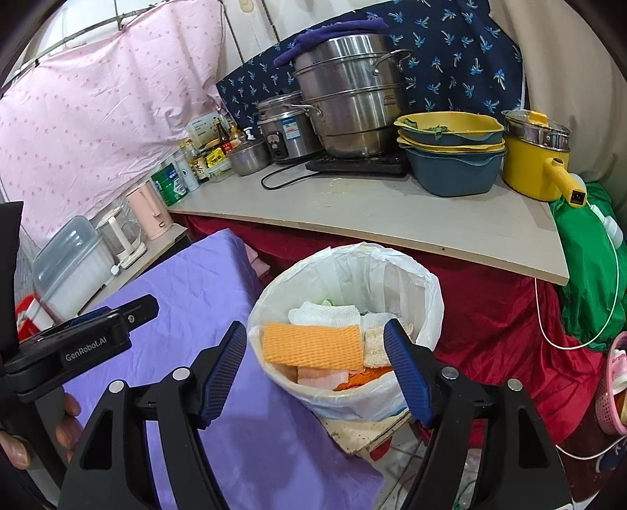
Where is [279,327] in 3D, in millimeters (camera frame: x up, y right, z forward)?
(-86, -49, 317)

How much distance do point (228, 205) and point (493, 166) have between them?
70.1cm

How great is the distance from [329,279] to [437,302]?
20.6 cm

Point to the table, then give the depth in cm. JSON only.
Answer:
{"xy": [188, 298], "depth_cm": 45.0}

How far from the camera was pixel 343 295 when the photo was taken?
0.443 m

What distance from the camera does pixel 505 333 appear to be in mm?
453

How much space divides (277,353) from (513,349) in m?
0.585

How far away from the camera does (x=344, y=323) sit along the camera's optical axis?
0.358 meters

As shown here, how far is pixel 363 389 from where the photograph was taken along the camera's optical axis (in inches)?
8.31

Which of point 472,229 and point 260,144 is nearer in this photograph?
point 472,229

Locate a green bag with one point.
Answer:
(588,275)

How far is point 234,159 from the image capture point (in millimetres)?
880

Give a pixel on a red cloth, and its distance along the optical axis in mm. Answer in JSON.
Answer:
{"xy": [502, 314], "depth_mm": 435}

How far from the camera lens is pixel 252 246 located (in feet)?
2.436

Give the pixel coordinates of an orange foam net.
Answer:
(312, 345)

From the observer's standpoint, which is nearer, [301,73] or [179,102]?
[301,73]

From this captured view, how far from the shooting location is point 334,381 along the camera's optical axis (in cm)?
28.3

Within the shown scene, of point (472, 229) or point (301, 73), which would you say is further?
point (301, 73)

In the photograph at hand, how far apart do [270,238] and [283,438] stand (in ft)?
1.847

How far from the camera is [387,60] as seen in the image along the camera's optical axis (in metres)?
0.380

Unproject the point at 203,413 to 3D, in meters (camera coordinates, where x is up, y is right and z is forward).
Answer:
(-0.048, -0.036, 0.061)

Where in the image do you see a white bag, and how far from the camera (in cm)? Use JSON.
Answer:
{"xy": [415, 283], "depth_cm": 30.7}
